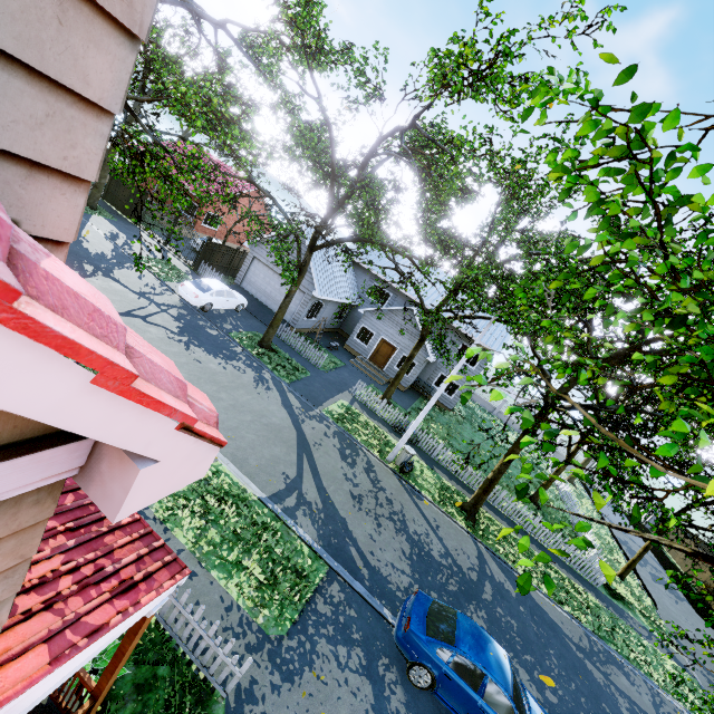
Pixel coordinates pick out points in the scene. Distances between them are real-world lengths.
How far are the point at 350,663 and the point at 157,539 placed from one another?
21.0 feet

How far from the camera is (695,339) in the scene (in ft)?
9.86

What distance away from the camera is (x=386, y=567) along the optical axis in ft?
36.7

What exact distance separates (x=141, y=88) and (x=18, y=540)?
101ft

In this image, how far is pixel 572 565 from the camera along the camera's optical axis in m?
18.2

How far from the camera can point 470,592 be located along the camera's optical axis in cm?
1231

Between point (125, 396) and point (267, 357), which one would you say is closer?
point (125, 396)

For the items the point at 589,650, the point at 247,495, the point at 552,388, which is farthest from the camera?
the point at 589,650

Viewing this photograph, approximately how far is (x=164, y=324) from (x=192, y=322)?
180 centimetres

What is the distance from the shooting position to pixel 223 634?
23.1 ft

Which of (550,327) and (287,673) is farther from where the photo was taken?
(550,327)

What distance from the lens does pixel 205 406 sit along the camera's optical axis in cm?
175

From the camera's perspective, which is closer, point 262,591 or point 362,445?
point 262,591

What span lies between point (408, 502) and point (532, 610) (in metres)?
5.81

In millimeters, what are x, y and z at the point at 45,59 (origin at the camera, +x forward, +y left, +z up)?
(1029, 899, 857)

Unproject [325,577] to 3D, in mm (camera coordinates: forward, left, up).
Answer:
(9586, 854, -5916)

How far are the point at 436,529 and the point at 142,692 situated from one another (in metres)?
11.2

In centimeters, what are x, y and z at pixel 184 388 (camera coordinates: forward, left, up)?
(149, 72, -13)

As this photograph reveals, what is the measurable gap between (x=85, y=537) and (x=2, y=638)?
107 centimetres

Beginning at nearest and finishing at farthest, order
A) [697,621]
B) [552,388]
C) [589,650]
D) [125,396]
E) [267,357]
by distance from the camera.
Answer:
[125,396] < [552,388] < [589,650] < [267,357] < [697,621]

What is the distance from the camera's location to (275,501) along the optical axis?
11.0 m

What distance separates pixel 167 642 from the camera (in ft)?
21.1

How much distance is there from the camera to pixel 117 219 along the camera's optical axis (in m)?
25.6
